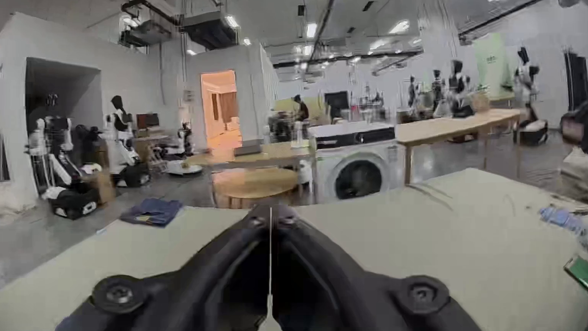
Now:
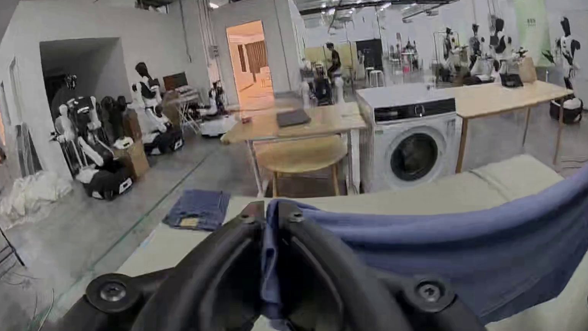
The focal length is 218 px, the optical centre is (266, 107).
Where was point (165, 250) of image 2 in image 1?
[102, 242]
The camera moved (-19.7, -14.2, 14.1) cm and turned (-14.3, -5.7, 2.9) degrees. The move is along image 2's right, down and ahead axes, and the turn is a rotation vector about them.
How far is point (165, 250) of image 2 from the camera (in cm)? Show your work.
Same point in image 1: (102, 242)
Lens distortion: too large to triangulate
Estimated depth ≈ 69.1 cm
